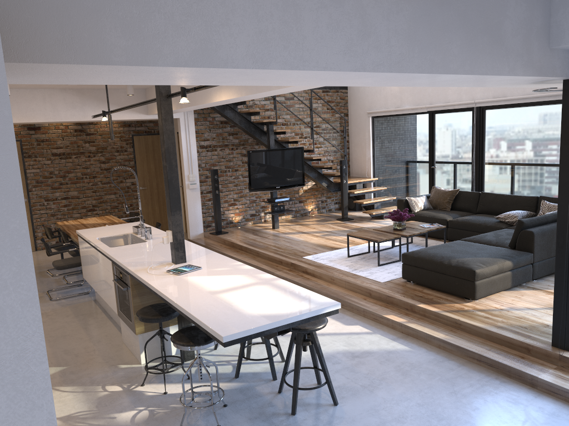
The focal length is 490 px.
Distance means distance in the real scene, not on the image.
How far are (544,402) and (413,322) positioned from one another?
4.80ft

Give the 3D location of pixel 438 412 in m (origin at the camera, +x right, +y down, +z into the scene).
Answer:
(1.07, 1.34, 3.44)

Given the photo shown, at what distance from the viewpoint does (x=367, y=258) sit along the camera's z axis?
6860mm

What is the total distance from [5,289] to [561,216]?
12.5 feet

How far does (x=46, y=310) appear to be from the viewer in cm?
603

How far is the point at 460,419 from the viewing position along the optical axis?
3.35 meters

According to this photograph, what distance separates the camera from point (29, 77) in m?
1.99

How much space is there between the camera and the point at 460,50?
9.11 feet

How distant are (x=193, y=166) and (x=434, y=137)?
4.51 metres

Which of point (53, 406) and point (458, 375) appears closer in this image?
point (53, 406)

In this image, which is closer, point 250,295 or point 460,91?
point 250,295

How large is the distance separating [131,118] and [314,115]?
331 cm

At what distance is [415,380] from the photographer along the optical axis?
3.90 m

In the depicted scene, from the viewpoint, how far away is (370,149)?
10.5 m

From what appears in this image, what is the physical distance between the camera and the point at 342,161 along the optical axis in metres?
9.67

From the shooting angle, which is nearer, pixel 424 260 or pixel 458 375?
pixel 458 375

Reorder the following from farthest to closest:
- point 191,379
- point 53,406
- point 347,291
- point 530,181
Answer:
point 530,181
point 347,291
point 191,379
point 53,406

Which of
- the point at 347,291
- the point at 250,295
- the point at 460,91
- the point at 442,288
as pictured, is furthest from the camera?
the point at 460,91

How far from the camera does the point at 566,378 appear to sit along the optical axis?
11.8ft

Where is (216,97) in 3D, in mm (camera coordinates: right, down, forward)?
(-850, -1548, 6207)

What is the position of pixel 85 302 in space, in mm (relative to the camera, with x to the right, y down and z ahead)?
(-2528, 1043, 6252)

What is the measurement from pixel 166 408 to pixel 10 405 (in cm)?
289

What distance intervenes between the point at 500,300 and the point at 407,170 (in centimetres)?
519
